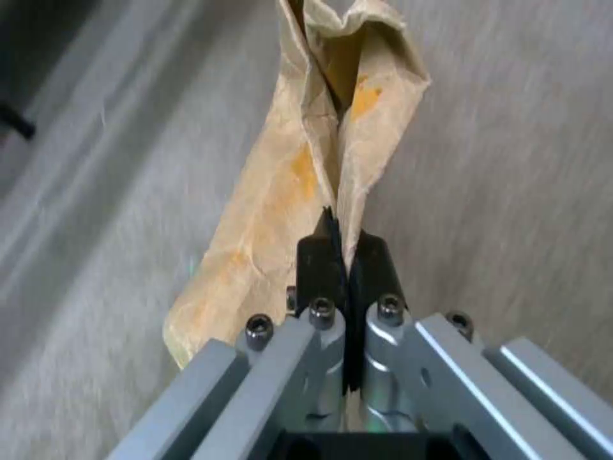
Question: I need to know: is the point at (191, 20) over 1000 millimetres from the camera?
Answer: no

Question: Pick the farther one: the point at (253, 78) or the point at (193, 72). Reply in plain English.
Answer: The point at (193, 72) sits farther back.

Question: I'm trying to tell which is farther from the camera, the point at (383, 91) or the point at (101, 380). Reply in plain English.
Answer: It would be the point at (101, 380).

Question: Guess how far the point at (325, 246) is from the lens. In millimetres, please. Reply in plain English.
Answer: It's roughly 116 millimetres from the lens.

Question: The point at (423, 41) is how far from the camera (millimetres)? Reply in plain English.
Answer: Approximately 305 millimetres.

